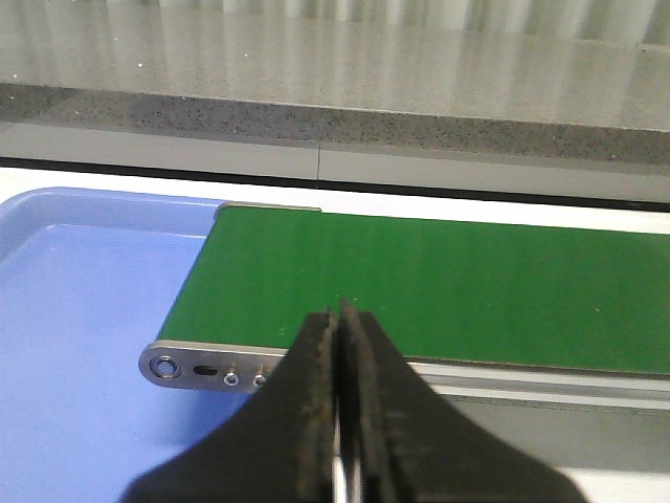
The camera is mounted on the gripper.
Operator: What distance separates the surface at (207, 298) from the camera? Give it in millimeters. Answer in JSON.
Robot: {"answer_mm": 290}
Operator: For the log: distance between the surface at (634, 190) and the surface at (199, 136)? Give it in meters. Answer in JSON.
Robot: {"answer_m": 0.48}
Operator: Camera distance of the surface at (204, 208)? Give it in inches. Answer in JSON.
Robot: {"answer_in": 18}
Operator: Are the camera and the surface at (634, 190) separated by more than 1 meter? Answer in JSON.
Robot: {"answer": false}
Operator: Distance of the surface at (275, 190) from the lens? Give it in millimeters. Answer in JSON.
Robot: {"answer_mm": 564}
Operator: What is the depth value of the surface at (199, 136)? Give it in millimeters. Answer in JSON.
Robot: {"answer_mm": 560}
